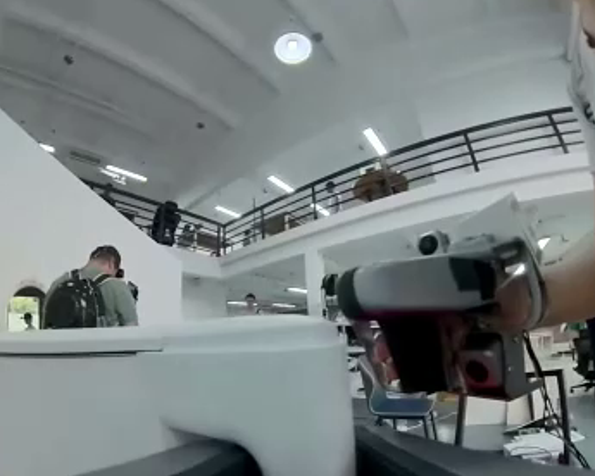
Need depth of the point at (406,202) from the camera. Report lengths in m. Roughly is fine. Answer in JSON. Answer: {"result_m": 3.5}
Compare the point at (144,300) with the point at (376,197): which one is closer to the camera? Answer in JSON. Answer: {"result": "point at (144,300)"}
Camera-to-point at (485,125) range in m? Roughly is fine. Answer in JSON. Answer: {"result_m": 3.2}
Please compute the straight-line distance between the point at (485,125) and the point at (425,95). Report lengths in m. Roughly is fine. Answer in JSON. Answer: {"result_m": 1.2}
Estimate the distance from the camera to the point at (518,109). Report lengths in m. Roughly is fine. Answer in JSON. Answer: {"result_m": 3.1}
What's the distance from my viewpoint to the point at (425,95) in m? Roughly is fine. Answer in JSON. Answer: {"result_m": 4.0}
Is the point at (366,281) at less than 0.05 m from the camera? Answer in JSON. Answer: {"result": false}
